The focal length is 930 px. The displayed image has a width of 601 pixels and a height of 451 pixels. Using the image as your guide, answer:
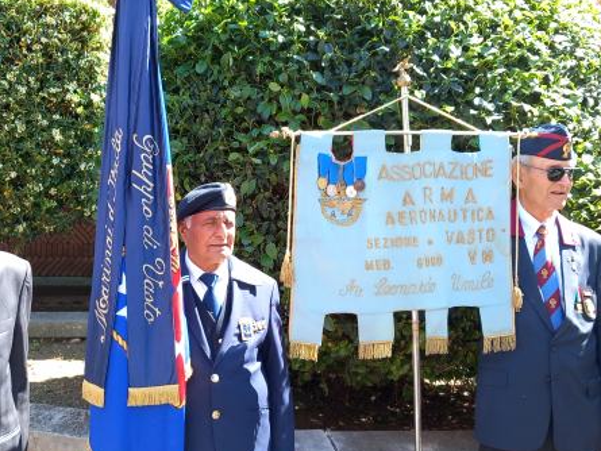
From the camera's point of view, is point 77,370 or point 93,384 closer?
point 93,384

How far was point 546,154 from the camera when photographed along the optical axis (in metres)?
3.79

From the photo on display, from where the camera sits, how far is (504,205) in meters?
3.80

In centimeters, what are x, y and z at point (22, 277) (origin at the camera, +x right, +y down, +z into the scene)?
(-105, 20, 342)

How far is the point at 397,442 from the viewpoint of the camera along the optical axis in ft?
13.5

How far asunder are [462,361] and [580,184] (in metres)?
0.95

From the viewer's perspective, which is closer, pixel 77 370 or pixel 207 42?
pixel 207 42

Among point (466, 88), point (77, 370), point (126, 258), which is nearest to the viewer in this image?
point (126, 258)

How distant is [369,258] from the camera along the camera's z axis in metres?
3.63

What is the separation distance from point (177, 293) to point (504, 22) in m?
1.99

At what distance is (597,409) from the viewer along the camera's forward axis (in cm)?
380

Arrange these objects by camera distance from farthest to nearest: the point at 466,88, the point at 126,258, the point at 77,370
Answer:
the point at 77,370, the point at 466,88, the point at 126,258

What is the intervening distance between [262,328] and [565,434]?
4.15ft

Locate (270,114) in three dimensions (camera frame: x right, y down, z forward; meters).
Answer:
(-0.13, -0.48, 4.04)

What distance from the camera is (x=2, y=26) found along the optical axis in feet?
20.9

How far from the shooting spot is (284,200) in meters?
4.22

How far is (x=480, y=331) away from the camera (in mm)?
4245

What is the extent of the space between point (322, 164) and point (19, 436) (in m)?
1.53

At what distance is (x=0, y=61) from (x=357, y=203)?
371cm

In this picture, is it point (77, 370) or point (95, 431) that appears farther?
point (77, 370)

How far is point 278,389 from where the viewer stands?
3580mm

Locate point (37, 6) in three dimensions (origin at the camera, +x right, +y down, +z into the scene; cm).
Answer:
(-186, -155, 643)

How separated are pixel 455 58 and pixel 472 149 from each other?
40 cm
